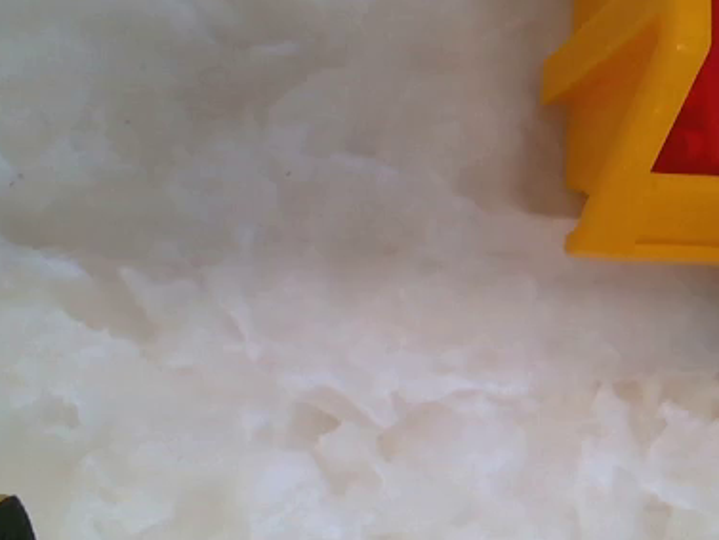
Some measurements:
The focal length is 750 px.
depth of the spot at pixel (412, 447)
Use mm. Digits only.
214
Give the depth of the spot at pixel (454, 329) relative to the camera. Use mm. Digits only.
221
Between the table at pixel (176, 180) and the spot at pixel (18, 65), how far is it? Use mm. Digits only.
53
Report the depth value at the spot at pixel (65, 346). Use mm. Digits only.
202
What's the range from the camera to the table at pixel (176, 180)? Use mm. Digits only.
212
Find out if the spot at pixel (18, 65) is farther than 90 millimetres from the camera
yep
